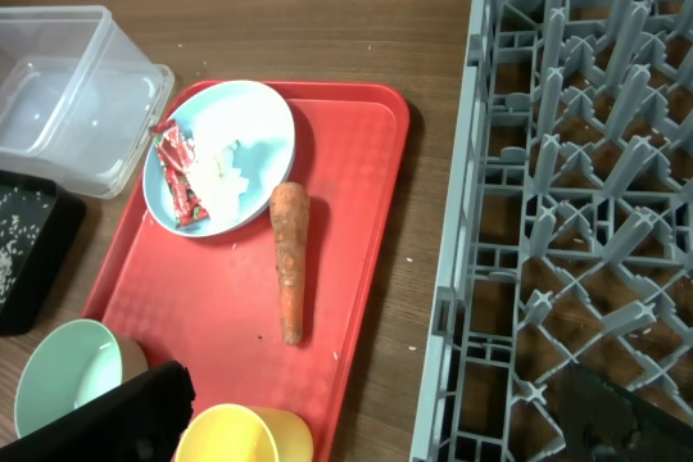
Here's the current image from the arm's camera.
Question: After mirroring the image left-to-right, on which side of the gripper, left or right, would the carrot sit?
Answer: right

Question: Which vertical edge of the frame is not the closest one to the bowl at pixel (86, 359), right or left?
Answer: right

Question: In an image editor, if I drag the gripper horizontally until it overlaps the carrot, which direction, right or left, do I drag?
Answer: left

